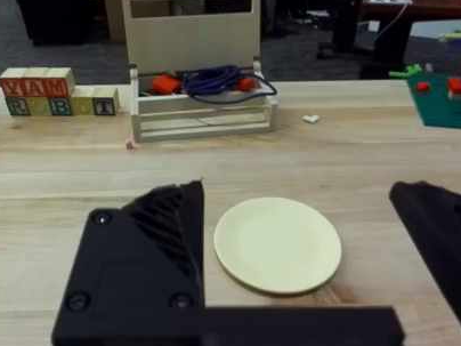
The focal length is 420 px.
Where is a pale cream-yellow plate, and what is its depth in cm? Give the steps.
Pixel: (274, 238)
Opposite edges: (215, 246), (340, 246)
Size in the image = 340 - 215 = 125 px
Real size ~ 11.4 cm
Depth = focal length * real size / size in the image = 420 * 11.4 / 125 = 38.3 cm
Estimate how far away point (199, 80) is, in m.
0.562
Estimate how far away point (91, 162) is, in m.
0.496
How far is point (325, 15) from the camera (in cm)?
343.4
